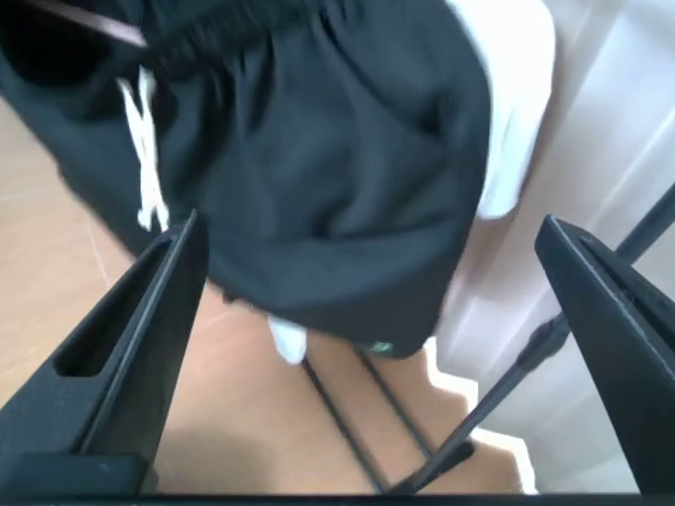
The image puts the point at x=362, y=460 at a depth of 1.21 m.
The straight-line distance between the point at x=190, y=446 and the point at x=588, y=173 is 1.14 m.
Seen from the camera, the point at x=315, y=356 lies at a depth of 1.39 m.
